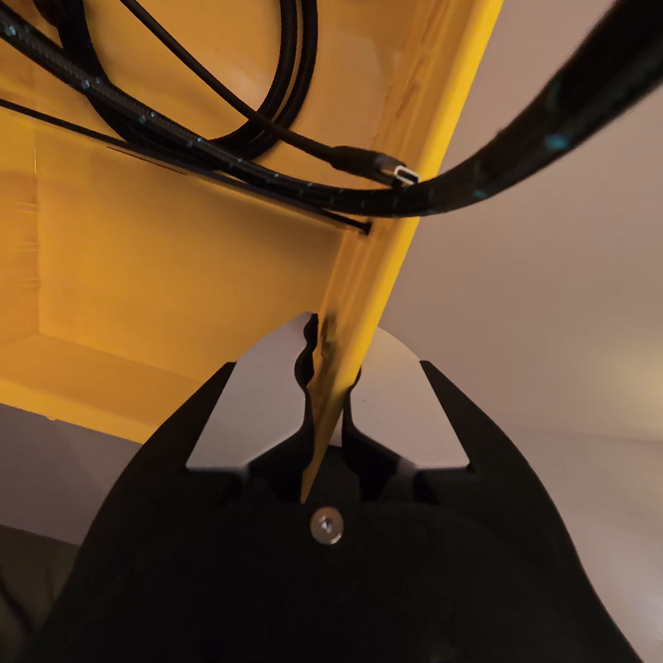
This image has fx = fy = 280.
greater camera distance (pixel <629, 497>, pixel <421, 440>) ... pixel <629, 497>
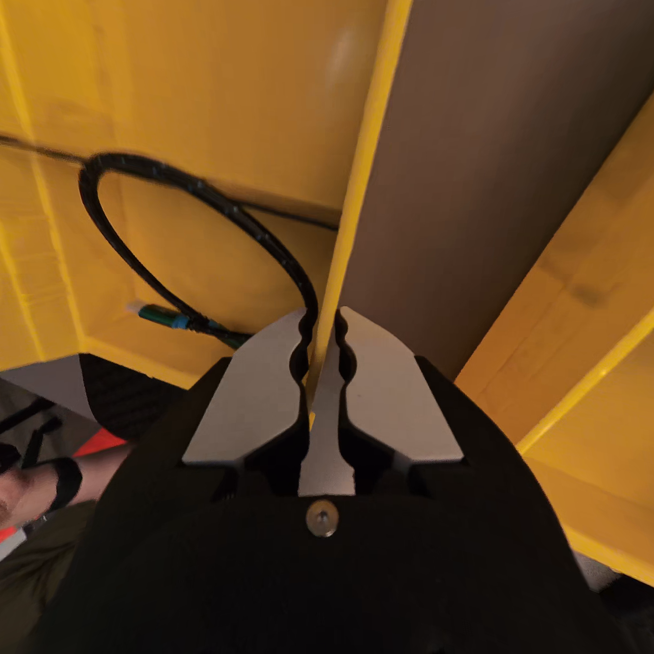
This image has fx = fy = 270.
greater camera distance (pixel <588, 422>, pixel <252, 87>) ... pixel <588, 422>
